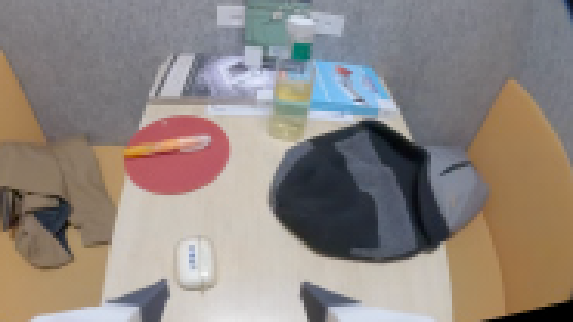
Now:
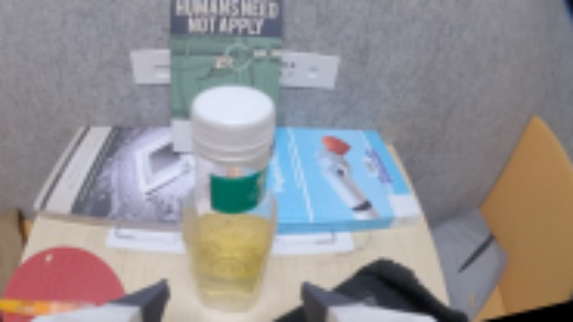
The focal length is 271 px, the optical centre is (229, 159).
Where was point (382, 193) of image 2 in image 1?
[372, 96]
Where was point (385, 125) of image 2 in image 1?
[376, 63]
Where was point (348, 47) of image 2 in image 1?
[349, 12]
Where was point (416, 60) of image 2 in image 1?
[395, 22]
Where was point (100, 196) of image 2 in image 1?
[200, 87]
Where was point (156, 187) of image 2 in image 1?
[237, 82]
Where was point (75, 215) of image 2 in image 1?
[185, 97]
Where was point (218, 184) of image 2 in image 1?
[296, 46]
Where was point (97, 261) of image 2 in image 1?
[203, 120]
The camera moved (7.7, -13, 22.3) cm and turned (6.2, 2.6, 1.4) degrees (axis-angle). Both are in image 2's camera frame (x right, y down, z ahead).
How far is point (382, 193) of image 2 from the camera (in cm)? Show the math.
Same point in image 1: (372, 96)
Lens distortion: too large to triangulate
Depth ≈ 31.5 cm
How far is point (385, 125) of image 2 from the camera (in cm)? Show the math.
Same point in image 1: (376, 63)
Lens distortion: too large to triangulate
Depth ≈ 40.9 cm
